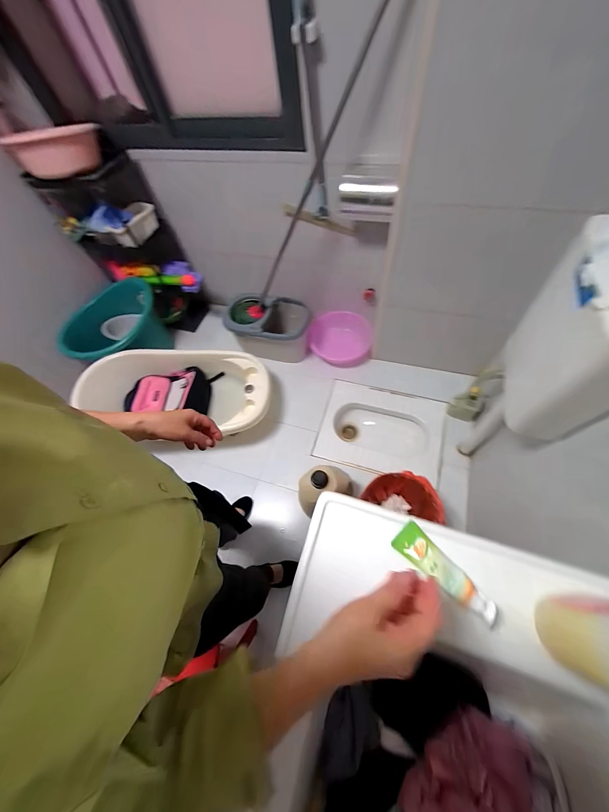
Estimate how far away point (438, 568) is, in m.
0.35
